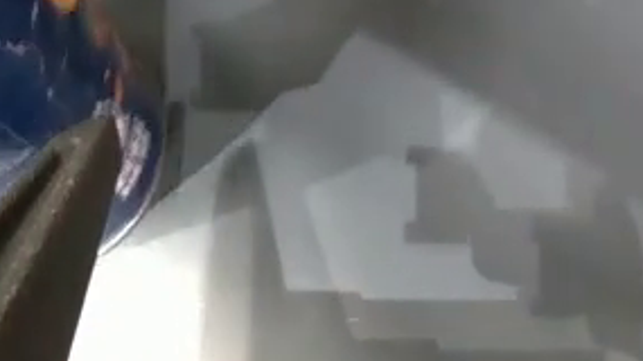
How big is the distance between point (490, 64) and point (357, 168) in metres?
0.05

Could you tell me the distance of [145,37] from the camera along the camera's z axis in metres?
0.21

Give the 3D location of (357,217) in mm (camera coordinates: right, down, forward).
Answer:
(10, 10, 195)

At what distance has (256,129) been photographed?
0.665ft

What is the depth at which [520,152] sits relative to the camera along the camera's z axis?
0.654 feet

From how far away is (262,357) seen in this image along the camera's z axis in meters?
0.18

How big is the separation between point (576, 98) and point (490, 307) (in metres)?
0.06

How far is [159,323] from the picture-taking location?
0.616 feet

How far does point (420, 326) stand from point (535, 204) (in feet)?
0.15

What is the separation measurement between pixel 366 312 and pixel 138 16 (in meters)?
0.10

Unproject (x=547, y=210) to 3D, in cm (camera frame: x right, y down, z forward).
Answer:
(6.0, 0.8, 19.4)

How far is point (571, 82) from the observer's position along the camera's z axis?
0.675 ft

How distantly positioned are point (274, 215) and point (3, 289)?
0.365 feet

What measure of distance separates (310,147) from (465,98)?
4.5 cm

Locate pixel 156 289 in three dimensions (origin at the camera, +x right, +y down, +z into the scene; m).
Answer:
(-0.040, 0.027, 0.191)

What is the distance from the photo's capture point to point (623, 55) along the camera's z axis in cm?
20.8

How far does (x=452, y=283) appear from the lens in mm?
189

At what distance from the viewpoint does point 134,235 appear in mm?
195
